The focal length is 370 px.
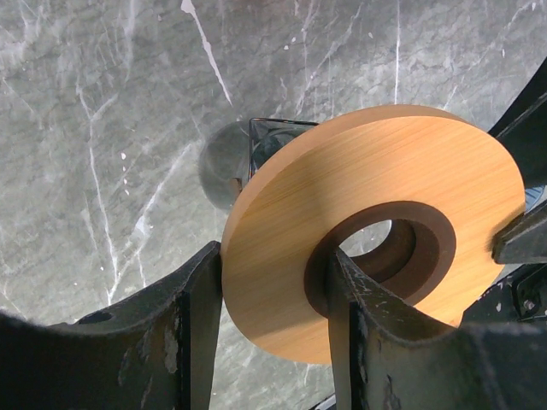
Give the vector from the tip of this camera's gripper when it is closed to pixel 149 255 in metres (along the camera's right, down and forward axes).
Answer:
(-0.109, 0.026, 0.178)

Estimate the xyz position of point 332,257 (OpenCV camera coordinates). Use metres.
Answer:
(0.020, 0.018, 0.126)

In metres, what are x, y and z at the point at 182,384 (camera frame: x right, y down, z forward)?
(-0.022, 0.043, 0.089)

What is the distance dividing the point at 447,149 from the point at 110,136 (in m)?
0.27

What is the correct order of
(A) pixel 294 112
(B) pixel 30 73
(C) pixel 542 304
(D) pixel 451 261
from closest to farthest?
(D) pixel 451 261 < (B) pixel 30 73 < (A) pixel 294 112 < (C) pixel 542 304

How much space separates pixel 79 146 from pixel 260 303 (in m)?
0.23

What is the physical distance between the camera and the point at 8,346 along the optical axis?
4.0 centimetres

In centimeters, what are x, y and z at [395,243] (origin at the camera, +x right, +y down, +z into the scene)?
(5.4, 1.7, 16.0)

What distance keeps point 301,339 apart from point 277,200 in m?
0.07

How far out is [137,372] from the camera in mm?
64

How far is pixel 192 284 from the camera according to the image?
0.326 ft

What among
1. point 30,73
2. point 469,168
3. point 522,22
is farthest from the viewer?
point 522,22

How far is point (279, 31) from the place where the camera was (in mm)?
336

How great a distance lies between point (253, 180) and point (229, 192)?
0.735ft

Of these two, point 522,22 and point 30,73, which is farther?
point 522,22

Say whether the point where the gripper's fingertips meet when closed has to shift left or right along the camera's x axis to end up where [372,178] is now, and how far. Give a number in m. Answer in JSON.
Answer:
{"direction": "right", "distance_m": 0.030}

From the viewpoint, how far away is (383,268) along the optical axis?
0.528 ft

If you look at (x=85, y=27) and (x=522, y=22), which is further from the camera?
(x=522, y=22)

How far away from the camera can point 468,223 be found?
13.3 centimetres

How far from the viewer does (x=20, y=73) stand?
0.915 ft

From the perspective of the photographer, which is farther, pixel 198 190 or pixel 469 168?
pixel 198 190

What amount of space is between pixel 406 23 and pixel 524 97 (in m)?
0.26

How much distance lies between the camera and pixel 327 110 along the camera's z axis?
1.191ft

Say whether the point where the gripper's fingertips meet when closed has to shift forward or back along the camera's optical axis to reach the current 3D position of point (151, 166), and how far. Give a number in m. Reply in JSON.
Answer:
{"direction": "forward", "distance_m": 0.168}

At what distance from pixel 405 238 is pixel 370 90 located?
0.857ft

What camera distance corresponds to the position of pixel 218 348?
360 millimetres

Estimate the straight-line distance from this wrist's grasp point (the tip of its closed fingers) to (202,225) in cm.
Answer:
20.0
